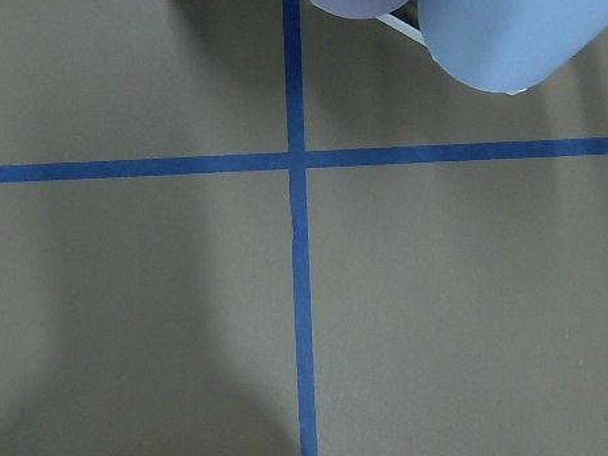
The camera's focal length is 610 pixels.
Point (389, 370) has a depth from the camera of 14.6 inches.
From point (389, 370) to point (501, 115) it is 6.5 inches.
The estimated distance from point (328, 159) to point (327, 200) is 1.0 inches.
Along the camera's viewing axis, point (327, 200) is 14.3 inches out.
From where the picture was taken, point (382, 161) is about 14.3 inches away.
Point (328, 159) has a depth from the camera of 14.3 inches.
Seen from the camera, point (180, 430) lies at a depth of 14.6 inches.
